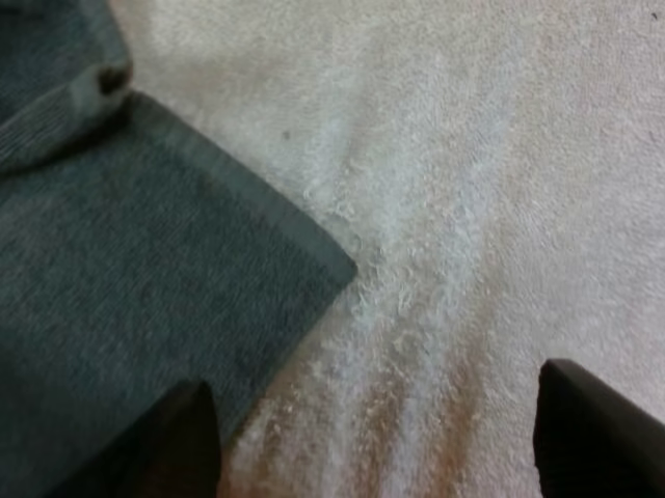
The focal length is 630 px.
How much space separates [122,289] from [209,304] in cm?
3.5

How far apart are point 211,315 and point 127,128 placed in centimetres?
8.7

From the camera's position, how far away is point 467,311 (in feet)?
0.79

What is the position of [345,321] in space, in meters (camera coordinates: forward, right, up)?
(0.245, 0.000, -0.024)

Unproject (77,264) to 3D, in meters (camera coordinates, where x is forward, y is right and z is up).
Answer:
(0.252, -0.106, -0.002)

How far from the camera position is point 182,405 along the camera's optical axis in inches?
3.60

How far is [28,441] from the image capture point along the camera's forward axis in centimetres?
22.8

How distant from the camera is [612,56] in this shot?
264 millimetres

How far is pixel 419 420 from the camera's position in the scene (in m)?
0.23

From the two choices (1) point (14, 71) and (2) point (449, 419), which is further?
(1) point (14, 71)

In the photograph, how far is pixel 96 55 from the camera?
0.860 feet

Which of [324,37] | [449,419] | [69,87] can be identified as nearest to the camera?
[449,419]

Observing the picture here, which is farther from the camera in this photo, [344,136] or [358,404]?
[344,136]

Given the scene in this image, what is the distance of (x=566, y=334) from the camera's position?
23.7 cm

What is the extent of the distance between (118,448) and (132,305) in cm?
17.6

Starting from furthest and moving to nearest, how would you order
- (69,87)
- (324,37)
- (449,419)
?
1. (324,37)
2. (69,87)
3. (449,419)

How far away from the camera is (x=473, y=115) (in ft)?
0.86

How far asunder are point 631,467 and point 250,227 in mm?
197

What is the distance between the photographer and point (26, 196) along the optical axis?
25.8cm

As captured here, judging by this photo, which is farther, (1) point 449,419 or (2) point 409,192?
(2) point 409,192

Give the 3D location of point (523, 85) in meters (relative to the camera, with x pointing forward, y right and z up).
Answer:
(0.264, 0.074, 0.073)

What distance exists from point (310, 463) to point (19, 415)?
0.11m

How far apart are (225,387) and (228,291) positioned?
0.121 feet
